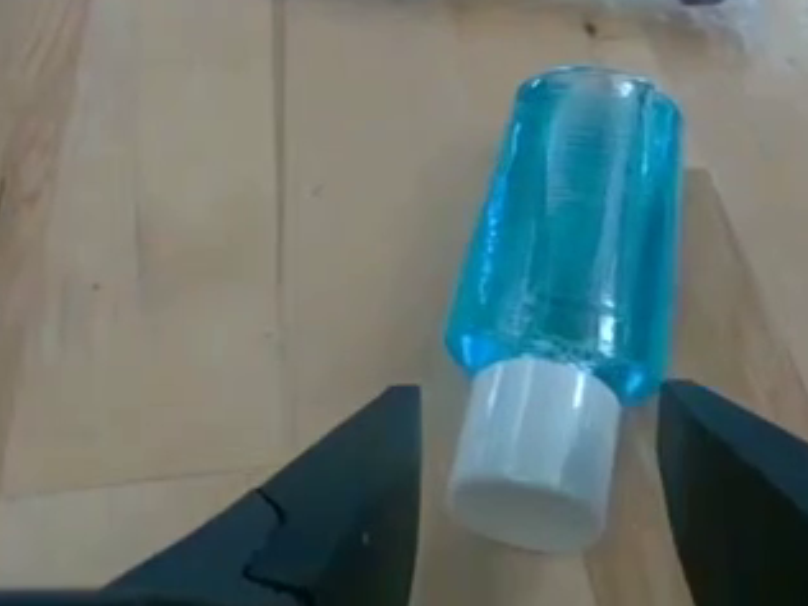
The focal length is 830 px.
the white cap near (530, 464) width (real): 0.02 m.
